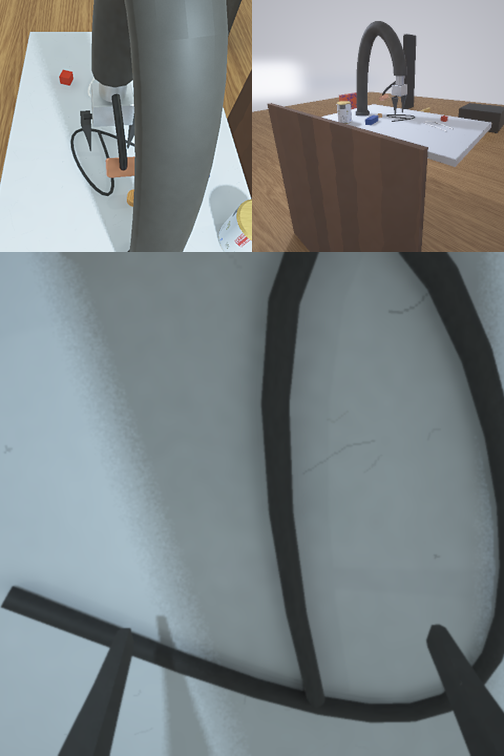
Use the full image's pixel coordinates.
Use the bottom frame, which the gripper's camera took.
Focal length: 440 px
Depth check: which is nearer the camera, the spot at (151,656) or the spot at (367,273)?
the spot at (367,273)

Range to the spot at (405,361)?
4.0 inches

Between the spot at (30,260) and the spot at (462,436), which is further from where the shot was taken?
the spot at (462,436)

The spot at (28,374) or the spot at (401,692), which one's closer?
the spot at (28,374)

distance from the spot at (151,656) to the spot at (462,436)?
4.4 inches

